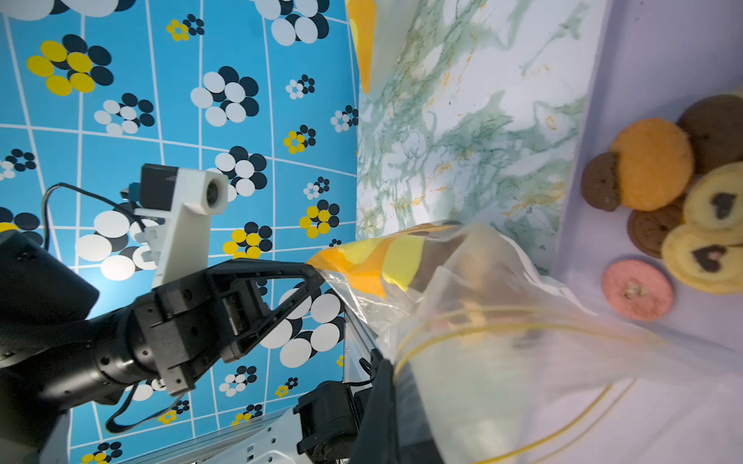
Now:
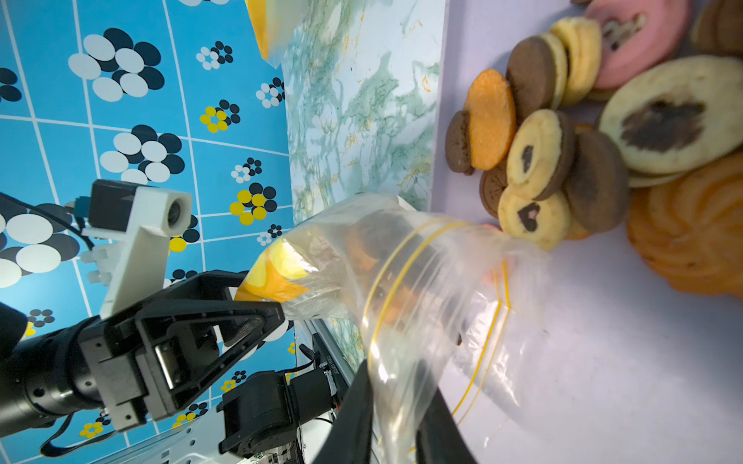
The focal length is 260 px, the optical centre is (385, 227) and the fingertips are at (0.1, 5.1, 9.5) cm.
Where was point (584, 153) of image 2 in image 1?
out of view
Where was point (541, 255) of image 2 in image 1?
[723, 294]
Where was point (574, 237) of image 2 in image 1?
out of view
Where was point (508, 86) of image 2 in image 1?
[688, 137]
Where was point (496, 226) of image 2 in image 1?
[648, 262]
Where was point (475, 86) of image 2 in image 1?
[631, 132]
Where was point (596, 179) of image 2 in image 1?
out of view
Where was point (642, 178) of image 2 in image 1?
out of view
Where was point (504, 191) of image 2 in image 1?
[673, 230]
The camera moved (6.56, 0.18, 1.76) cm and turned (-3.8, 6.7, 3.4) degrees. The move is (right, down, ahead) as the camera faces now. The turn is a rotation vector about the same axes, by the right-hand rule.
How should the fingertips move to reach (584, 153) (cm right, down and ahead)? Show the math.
Match in image 1: out of view, so can't triangulate
Estimated depth ≈ 8.1 cm
Right of the camera = (x - centre x) * depth / focal length = (584 - 385) * 8.1 / 260 = 6.2 cm
Down from the camera = (y - centre y) * depth / focal length = (153 - 227) * 8.1 / 260 = -2.3 cm
From the fingertips = (right, down, depth) - fingertips = (6.2, -2.3, 8.1) - (0.1, 5.1, 9.5) = (6.1, -7.4, -1.4) cm
Between the fingers? no
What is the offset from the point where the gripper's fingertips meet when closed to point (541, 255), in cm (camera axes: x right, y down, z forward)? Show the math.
Match in image 1: (723, 294)
Lens distortion: small
Without the rotation = (723, 294) rotated by (3.8, -6.7, -3.4) degrees = (651, 252)
Shift in x = 651 - 541 = 110 px
Pixels from centre = 651 - 385 = 266 px
Depth = (focal length * move right - pixels from centre * move ahead) / shift = (260 * 6.56 - 266 * 1.76) / 110 = (1705.6 - 468.16) / 110 = 1237.44 / 110 = 11.2 cm
Right of the camera = (x - centre x) * depth / focal length = (541 - 385) * 11.2 / 260 = 6.7 cm
Down from the camera = (y - centre y) * depth / focal length = (255 - 227) * 11.2 / 260 = 1.2 cm
From the fingertips = (right, down, depth) - fingertips = (6.7, 1.2, 11.2) - (0.1, 5.1, 9.5) = (6.6, -3.9, 1.7) cm
Between the fingers? no
